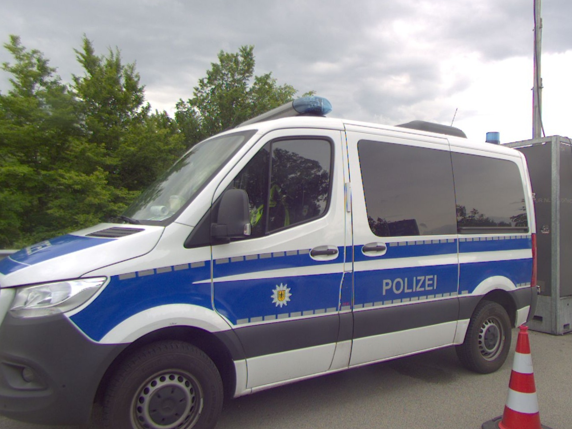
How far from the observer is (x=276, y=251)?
311 cm

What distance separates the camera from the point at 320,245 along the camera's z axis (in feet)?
10.8

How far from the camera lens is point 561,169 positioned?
6189mm

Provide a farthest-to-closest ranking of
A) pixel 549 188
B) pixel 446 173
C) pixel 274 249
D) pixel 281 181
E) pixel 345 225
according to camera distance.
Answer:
pixel 549 188, pixel 281 181, pixel 446 173, pixel 345 225, pixel 274 249

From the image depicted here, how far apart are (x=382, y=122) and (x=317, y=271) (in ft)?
4.61

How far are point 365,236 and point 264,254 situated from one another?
0.92 metres

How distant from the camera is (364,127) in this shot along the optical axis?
3.65 m

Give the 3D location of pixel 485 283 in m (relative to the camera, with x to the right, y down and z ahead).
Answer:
(1.97, 0.66, 4.21)

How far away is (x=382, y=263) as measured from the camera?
141 inches

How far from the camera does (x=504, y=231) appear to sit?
14.0ft

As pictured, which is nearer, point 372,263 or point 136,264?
point 136,264

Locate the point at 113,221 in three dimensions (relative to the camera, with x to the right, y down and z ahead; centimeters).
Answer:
(-114, 5, 298)

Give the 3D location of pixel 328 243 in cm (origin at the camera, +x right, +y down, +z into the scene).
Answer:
(32, 22, 331)

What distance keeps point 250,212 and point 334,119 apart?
5.54ft

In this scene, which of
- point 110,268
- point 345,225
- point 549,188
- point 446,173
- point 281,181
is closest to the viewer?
point 110,268

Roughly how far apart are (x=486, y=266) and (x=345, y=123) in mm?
2057

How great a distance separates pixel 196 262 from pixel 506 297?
353cm

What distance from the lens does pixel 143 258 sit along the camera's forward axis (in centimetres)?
268

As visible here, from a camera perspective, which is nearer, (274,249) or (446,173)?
(274,249)

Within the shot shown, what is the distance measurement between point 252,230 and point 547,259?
420cm

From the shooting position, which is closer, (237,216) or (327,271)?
(327,271)

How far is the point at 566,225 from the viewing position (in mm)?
6180

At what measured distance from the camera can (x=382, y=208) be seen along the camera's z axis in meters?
3.53
